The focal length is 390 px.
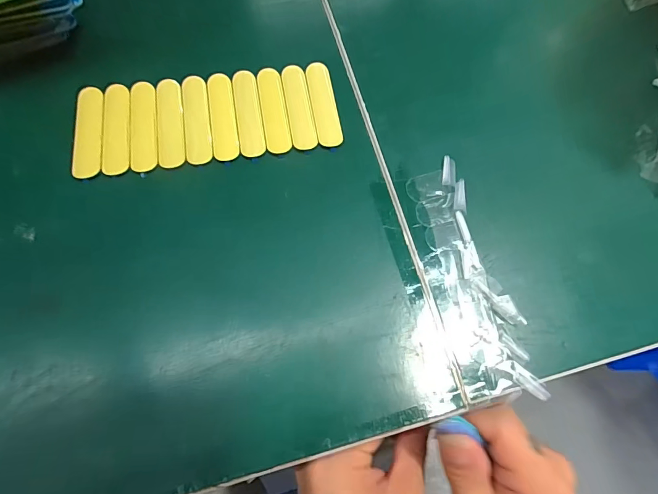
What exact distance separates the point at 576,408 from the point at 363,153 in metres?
0.92

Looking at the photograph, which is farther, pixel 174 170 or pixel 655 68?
pixel 655 68

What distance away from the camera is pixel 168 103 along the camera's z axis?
0.24 m

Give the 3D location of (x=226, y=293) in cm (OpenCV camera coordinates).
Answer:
(-5.4, 2.4, 20.3)

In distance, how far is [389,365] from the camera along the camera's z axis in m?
0.19

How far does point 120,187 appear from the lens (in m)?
0.22

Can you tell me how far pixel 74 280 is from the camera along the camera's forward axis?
0.20 metres

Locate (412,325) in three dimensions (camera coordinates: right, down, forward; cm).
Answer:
(4.3, 4.0, 19.8)

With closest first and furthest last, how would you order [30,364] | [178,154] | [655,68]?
1. [30,364]
2. [178,154]
3. [655,68]

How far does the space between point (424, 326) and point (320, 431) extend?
0.07 metres

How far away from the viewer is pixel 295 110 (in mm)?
239

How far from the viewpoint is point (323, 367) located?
7.47 inches

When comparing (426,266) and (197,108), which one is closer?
(426,266)

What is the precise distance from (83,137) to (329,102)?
0.485ft

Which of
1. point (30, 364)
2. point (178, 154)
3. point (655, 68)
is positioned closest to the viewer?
point (30, 364)

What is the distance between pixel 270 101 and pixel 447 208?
12.6 centimetres

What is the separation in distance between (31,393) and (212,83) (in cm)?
19.5

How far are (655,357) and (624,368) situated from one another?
63 millimetres

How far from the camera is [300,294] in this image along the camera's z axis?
20.4 centimetres

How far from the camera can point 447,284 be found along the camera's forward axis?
206 millimetres

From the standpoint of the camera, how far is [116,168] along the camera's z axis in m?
0.22

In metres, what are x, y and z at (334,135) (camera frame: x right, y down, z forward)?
(0.003, -0.067, 0.233)

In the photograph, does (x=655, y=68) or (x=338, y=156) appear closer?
(x=338, y=156)
